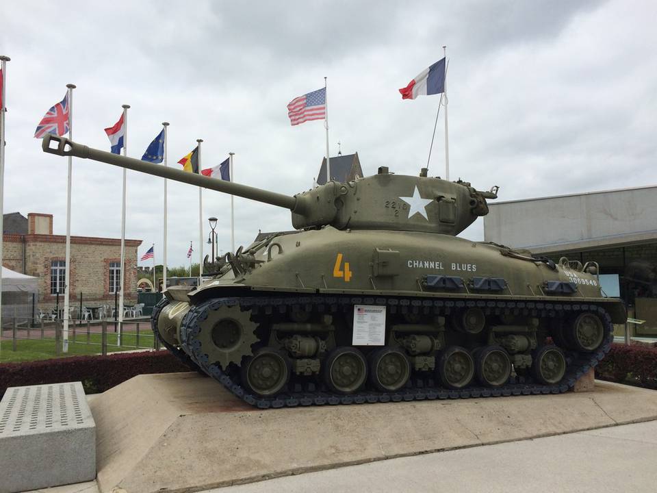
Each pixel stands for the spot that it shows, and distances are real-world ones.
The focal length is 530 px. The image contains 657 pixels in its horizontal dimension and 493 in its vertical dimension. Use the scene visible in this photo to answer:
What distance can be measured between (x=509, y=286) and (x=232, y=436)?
17.8 feet

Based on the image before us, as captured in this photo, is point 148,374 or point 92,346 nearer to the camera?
point 148,374

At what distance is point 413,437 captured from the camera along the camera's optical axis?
731 cm

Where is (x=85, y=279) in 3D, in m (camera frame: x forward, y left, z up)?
(36.66, 16.71, -2.29)

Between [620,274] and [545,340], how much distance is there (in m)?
13.4

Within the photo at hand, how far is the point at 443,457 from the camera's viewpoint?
22.5ft

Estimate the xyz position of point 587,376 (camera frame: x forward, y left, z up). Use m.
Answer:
(10.39, -5.06, -2.53)

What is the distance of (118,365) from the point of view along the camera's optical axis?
39.1ft

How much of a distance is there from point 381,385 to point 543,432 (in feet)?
8.23

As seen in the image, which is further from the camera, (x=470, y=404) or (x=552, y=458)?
(x=470, y=404)

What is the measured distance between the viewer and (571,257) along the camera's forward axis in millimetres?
22438

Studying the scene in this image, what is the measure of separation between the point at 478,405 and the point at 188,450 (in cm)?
466

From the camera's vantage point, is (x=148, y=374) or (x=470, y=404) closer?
(x=470, y=404)

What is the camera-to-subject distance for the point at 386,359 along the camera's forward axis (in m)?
8.77

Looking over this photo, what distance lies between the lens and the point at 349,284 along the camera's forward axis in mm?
8188

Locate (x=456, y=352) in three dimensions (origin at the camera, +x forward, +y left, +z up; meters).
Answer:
(9.28, -2.23, -1.86)

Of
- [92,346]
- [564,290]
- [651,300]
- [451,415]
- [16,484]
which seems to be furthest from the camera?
[651,300]

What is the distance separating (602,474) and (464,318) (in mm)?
3609

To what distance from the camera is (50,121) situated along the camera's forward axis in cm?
1552

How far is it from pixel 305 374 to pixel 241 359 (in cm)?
112

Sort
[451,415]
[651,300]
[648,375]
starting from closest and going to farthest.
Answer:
[451,415]
[648,375]
[651,300]

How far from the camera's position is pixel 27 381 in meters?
10.7

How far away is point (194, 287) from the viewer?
984 centimetres
